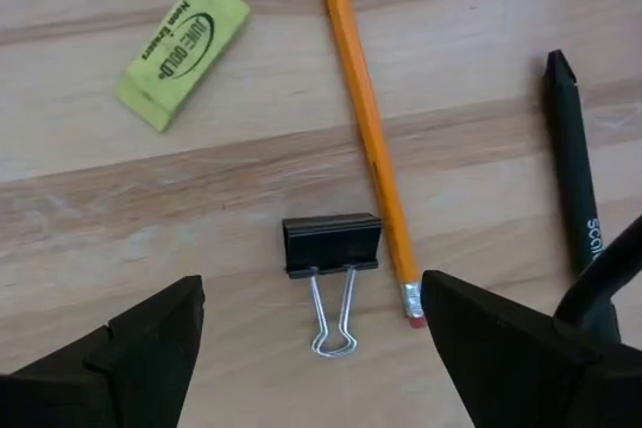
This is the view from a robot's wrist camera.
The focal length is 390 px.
Prompt: If the jaws kept going straight ahead, would they pass within 2 inches of the yellow-green eraser? Reply YES or NO.
Response: NO

Prompt: Left or right: where is the black pen relative to the jaws?
Response: right

Prompt: What's the straight-line gap from fingertip to the orange pencil, in inches? No need to be exact. Leave out the unit.
Response: 2

Prompt: How far is it from the fingertips to the black binder clip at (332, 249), in inches? No need to be exact. Leave out the unit.
Response: 1

